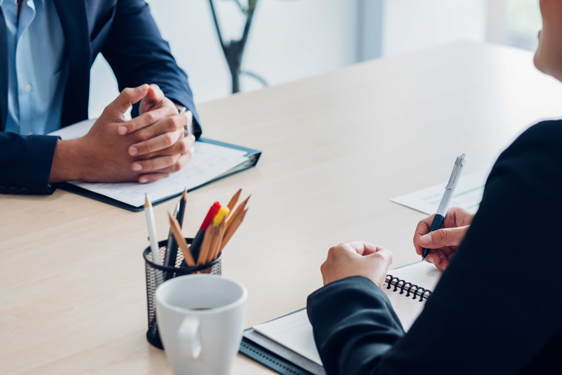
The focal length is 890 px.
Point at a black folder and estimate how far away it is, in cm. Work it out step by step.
Pixel: (128, 207)
Edge pixels: (57, 186), (259, 154)
Span in the image = sqrt((259 - 57)^2 + (186 - 154)^2) = 205 px
True span ≈ 31.7 cm
Depth = focal length * true span / span in the image = 890 * 31.7 / 205 = 137.6 cm
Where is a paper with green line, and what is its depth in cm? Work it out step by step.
Pixel: (436, 191)
Edge pixels: (390, 199), (483, 187)
Span in the image = sqrt((483 - 390)^2 + (199 - 187)^2) = 94 px
True span ≈ 14.1 cm
Depth = focal length * true span / span in the image = 890 * 14.1 / 94 = 133.5 cm
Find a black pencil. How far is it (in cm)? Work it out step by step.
Pixel: (171, 238)
Edge pixels: (167, 279), (185, 190)
Span in the image = sqrt((185 - 167)^2 + (279 - 190)^2) = 91 px
True span ≈ 9.8 cm
Depth = focal length * true span / span in the image = 890 * 9.8 / 91 = 95.8 cm
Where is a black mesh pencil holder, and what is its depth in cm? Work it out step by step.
Pixel: (167, 275)
Edge pixels: (146, 337), (192, 238)
Span in the image = sqrt((192 - 146)^2 + (337 - 238)^2) = 109 px
True span ≈ 11.9 cm
Depth = focal length * true span / span in the image = 890 * 11.9 / 109 = 97.2 cm
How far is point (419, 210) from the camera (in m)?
1.283
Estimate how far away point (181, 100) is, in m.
1.586
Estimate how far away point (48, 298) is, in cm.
108.1
